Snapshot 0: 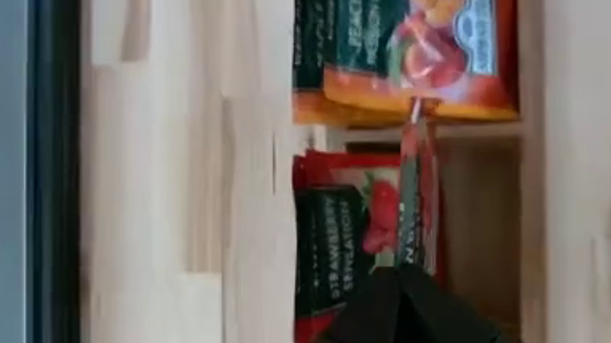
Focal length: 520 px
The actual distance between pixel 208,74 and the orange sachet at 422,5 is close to five inches.
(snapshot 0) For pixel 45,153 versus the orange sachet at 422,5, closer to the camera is the orange sachet at 422,5.
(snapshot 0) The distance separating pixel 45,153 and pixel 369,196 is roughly eight inches.
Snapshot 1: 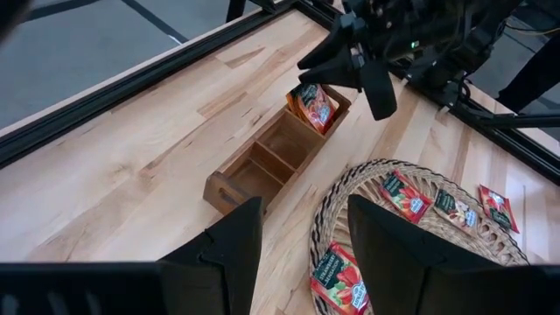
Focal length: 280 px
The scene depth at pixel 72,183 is twelve inches.
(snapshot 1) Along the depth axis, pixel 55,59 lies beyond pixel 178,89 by thirty-nine inches.
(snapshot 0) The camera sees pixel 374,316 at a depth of three inches.
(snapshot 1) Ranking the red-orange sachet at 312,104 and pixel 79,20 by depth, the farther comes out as pixel 79,20.
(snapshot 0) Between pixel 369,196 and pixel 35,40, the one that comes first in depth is pixel 369,196.
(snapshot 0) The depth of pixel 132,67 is twelve inches.
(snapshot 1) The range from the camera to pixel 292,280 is thirteen inches.
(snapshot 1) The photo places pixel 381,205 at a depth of sixteen inches.
